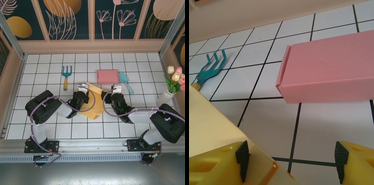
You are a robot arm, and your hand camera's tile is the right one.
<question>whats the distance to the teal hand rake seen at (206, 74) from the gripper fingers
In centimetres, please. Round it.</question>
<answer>Distance is 37 centimetres.</answer>
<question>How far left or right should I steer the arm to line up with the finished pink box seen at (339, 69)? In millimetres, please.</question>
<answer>It's 64 millimetres right.</answer>
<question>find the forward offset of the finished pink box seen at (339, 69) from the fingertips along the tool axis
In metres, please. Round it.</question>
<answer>0.13 metres from the fingertips.</answer>
